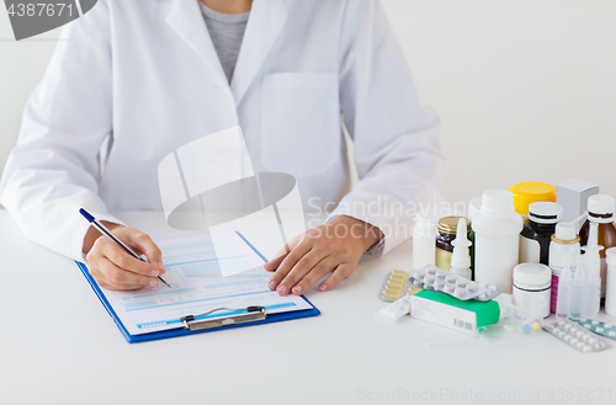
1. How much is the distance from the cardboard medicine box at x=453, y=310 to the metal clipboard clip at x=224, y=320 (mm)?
258
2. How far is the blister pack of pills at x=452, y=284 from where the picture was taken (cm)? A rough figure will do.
106
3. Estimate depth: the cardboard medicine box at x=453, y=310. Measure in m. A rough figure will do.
1.04
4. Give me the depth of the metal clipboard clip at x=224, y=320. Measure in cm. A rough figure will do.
105
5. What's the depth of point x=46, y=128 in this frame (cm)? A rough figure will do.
142
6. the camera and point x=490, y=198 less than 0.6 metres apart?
no
